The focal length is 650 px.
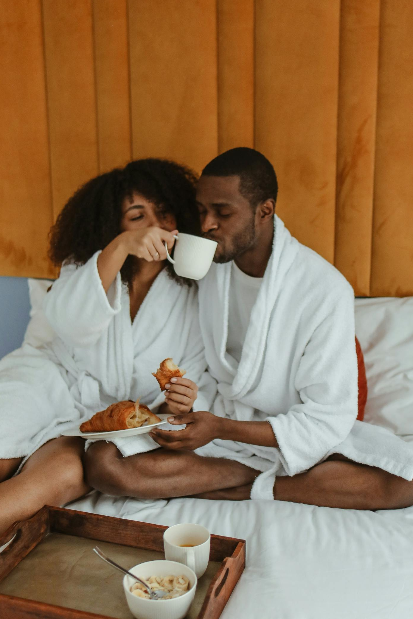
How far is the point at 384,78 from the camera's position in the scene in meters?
1.84

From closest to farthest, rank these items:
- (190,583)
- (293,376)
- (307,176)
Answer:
(190,583)
(293,376)
(307,176)

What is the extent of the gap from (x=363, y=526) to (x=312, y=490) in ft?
0.50

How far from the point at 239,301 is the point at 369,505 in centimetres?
58

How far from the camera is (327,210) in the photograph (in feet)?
6.40

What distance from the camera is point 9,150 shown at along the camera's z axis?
217 cm

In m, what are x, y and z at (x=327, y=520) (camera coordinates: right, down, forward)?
(0.25, 0.44, 1.37)

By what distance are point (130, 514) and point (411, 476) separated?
60 cm

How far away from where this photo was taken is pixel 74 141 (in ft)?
6.91

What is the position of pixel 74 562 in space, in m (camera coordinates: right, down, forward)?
(-0.24, 0.47, 1.21)

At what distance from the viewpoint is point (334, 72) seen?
1863mm

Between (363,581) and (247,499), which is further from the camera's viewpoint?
(247,499)

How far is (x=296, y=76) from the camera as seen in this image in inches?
74.3

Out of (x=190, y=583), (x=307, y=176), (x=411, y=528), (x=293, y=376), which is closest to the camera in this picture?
(x=190, y=583)

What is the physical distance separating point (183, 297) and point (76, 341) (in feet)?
1.03

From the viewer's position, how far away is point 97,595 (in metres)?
1.11

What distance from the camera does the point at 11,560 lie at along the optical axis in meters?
1.19

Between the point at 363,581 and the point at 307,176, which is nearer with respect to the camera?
the point at 363,581

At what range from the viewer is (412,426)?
175cm

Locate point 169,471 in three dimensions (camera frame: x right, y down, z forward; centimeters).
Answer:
(-8, 36, 147)

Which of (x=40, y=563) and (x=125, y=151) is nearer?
(x=40, y=563)

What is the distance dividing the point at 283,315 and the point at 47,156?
1065mm

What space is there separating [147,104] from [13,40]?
20.0 inches
